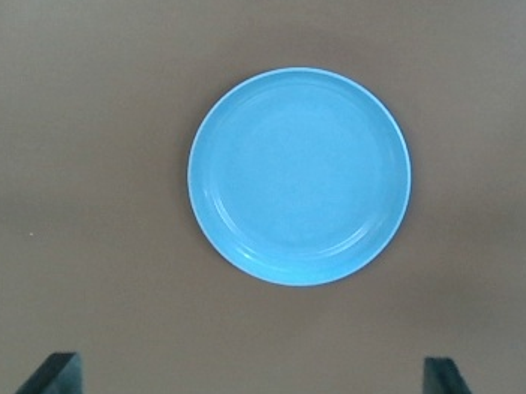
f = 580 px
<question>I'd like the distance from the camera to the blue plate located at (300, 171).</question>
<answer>21.1 inches</answer>
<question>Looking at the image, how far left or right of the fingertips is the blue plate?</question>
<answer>right: 0.7 inches</answer>
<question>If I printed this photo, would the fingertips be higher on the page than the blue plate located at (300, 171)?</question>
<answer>no</answer>
